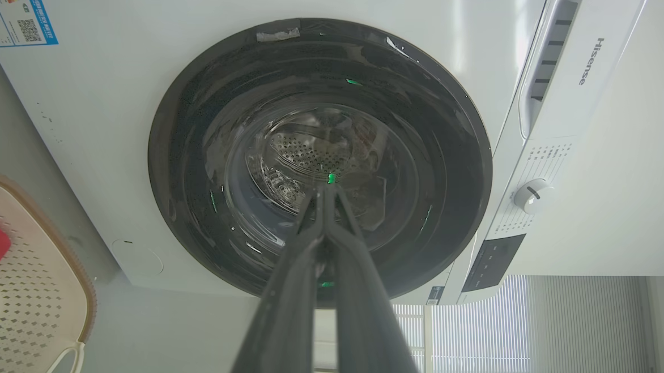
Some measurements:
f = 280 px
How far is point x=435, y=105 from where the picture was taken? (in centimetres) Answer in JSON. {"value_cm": 33.7}
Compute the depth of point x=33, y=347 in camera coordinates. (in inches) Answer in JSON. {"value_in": 15.0}
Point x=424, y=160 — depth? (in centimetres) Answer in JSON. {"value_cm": 39.4}
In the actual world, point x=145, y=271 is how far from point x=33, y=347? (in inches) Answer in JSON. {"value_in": 9.3}
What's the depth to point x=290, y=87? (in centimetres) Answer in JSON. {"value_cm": 34.4}
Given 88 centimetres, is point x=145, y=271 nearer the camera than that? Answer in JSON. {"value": true}
